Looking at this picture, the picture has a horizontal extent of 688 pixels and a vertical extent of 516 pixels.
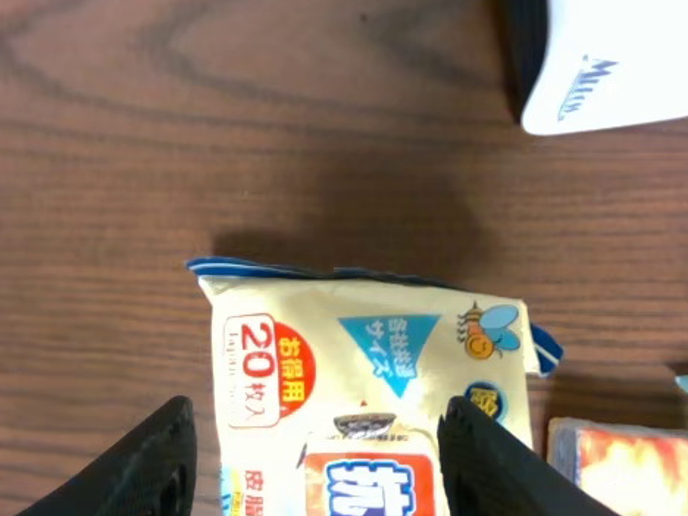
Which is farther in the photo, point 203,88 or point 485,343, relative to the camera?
point 203,88

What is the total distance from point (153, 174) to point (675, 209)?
22.5 centimetres

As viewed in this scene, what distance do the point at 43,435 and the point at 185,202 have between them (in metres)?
0.12

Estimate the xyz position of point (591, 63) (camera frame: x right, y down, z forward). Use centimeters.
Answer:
(8.2, -6.4, 16.2)

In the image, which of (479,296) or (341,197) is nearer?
(479,296)

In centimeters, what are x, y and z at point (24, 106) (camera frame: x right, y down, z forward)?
(-15.6, -7.4, 22.1)

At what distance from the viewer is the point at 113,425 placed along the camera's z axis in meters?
0.20

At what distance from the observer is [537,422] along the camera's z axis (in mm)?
192

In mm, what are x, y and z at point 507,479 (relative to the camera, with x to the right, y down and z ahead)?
(22, 30, 66)

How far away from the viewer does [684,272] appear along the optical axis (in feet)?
0.66

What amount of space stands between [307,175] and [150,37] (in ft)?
0.35

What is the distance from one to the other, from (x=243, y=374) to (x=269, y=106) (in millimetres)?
122

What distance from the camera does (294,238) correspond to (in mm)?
207

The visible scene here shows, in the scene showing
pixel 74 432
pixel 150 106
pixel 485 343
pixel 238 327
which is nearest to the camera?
pixel 485 343

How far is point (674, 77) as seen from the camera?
17.4 centimetres

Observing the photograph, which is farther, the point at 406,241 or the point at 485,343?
the point at 406,241

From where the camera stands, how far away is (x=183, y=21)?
0.739ft

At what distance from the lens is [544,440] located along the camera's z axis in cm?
19.1

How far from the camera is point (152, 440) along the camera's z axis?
2.92 inches

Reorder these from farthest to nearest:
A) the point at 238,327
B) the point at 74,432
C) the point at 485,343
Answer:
1. the point at 74,432
2. the point at 238,327
3. the point at 485,343

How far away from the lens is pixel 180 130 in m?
0.22

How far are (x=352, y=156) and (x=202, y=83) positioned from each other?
0.08m

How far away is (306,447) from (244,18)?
19.3 cm
